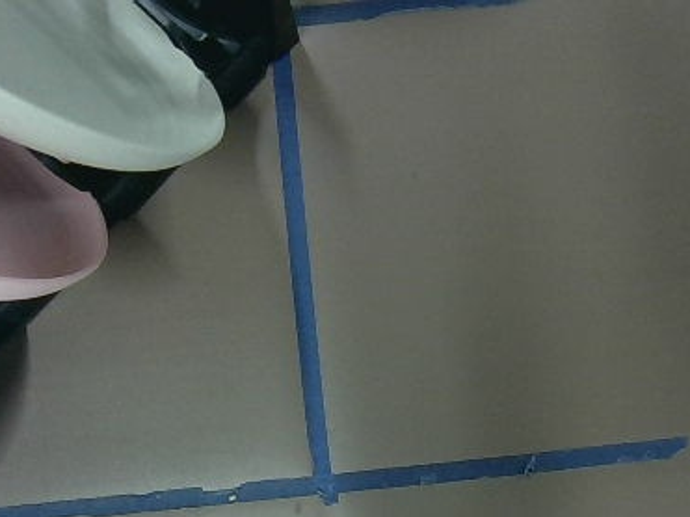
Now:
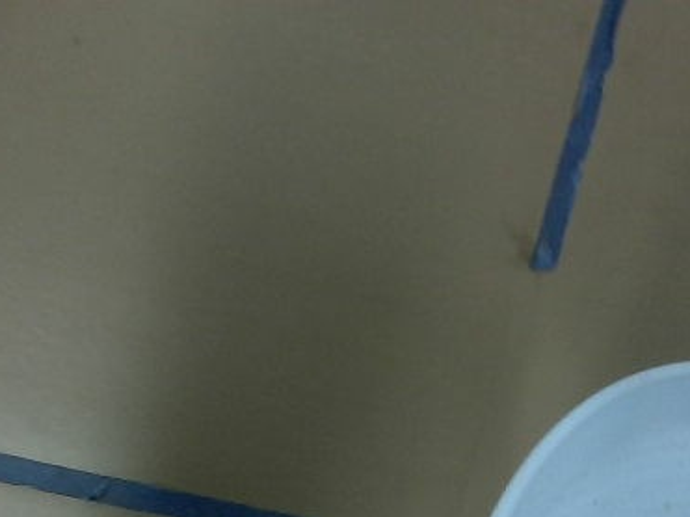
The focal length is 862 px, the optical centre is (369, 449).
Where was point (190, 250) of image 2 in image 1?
[535, 282]
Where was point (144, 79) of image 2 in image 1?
[468, 184]
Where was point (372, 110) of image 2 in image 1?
[623, 145]
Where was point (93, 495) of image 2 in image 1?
[529, 469]
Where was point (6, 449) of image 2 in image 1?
[459, 457]
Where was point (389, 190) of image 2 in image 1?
[654, 193]
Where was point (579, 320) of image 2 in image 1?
out of view
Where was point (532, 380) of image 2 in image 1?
out of view
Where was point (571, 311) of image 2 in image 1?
out of view
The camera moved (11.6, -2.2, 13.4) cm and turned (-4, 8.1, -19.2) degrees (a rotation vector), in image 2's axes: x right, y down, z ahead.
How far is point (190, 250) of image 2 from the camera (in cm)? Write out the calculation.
Match in image 1: (535, 282)
Lens distortion: small
With the camera's turn undone = (535, 282) rotated by (4, -8.1, 19.2) degrees = (470, 268)
Disparity in x = 470 - 190 = 280 px
Pixels from centre = 470 - 369 = 101 px
Depth = (focal length * move right - pixels from centre * move ahead) / disparity = (862 * 11.6 - 101 * 13.4) / 280 = (9999.2 - 1353.4) / 280 = 8645.8 / 280 = 30.9 cm
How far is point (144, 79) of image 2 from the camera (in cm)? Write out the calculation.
Match in image 1: (468, 184)
Lens distortion: small
With the camera's turn undone = (468, 184) rotated by (4, -8.1, 19.2) degrees = (441, 150)
Disparity in x = 441 - 144 = 297 px
Pixels from centre = 441 - 369 = 72 px
Depth = (focal length * move right - pixels from centre * move ahead) / disparity = (862 * 11.6 - 72 * 13.4) / 297 = (9999.2 - 964.8) / 297 = 9034.4 / 297 = 30.4 cm
